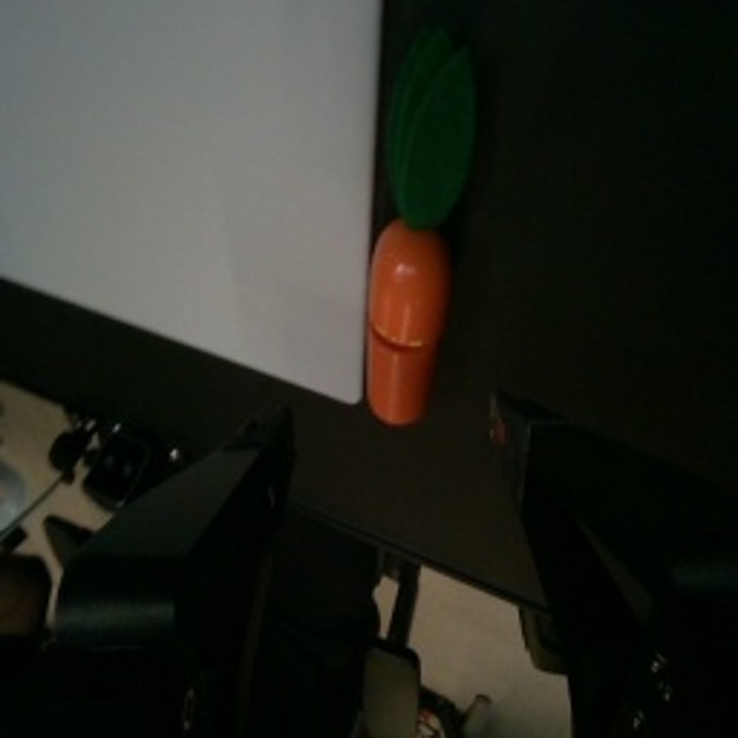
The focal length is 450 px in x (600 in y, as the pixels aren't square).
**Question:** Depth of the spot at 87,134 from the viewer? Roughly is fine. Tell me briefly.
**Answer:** The camera is 24 cm from the spot at 87,134.

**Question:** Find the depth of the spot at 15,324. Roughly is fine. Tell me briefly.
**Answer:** 35 cm.

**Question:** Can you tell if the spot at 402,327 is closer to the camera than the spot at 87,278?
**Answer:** Yes.

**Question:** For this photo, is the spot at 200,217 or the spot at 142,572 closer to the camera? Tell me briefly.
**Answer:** the spot at 142,572

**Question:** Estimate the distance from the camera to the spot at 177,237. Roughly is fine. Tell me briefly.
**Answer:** Maybe 25 cm.

